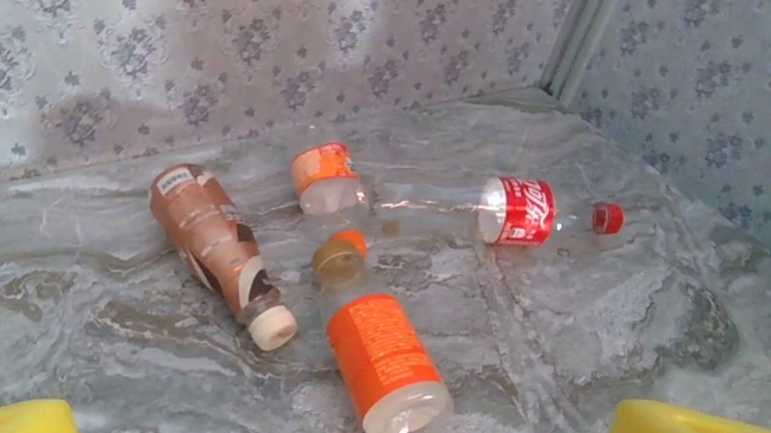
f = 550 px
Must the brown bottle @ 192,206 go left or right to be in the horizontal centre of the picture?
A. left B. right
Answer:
B.
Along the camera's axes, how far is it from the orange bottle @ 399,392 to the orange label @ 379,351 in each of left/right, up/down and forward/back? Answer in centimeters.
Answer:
left 1.0 cm, up 1.9 cm and forward 2.0 cm
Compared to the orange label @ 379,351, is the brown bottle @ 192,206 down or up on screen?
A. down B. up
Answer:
B.
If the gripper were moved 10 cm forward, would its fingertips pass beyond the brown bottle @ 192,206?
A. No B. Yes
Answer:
A.
